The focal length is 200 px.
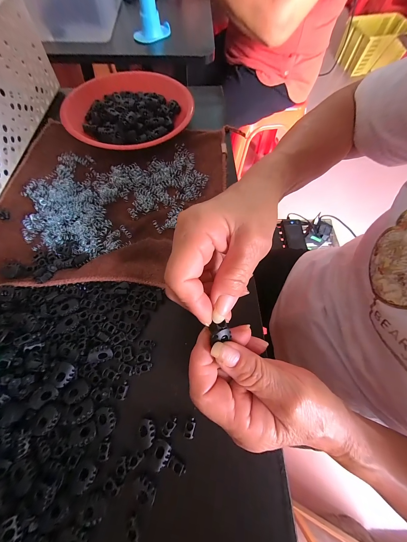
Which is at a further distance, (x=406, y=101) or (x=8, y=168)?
(x=8, y=168)

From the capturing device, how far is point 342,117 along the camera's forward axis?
0.737ft

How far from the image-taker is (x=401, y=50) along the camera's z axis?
147.9 cm

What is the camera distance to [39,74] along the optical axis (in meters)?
0.311

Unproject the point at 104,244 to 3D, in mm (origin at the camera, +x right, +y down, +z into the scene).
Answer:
(-118, -31, 239)

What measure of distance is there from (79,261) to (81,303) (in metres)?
0.047

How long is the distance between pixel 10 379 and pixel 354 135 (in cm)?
43.5

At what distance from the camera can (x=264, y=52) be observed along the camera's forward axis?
2.112 feet

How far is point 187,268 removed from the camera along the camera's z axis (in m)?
0.128

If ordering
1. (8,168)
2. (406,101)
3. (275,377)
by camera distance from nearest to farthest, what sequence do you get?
(275,377) → (406,101) → (8,168)

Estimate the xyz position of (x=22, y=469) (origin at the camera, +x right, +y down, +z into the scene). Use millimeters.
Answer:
(-140, 153, 154)

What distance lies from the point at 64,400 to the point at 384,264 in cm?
32.9

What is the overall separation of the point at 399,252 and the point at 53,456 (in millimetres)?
352

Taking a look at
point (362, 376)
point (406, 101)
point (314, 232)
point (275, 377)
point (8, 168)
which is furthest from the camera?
point (314, 232)

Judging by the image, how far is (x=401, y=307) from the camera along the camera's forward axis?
0.187 m

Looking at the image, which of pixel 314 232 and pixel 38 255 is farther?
pixel 314 232

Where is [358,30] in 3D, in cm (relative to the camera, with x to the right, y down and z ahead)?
(121.8, -189.1, 156.7)

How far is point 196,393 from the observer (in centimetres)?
13.4

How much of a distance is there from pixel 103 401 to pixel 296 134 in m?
0.328

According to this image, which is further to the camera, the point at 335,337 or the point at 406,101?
the point at 335,337

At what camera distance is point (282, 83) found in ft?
2.251

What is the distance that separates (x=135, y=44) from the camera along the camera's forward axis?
43.8 centimetres

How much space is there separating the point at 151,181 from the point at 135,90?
0.713 ft
